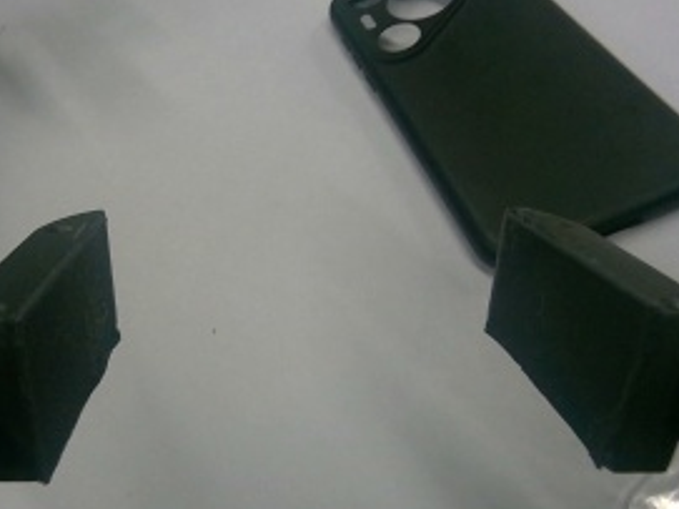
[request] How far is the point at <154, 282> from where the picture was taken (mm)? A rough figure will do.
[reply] 212mm
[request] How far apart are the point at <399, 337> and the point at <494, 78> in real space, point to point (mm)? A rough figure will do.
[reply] 106mm
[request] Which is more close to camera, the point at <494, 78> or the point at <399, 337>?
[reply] The point at <399, 337>
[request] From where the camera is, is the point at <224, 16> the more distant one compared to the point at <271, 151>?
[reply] Yes
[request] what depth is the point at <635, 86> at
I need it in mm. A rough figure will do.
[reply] 200mm
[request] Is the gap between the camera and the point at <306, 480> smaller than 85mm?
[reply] No
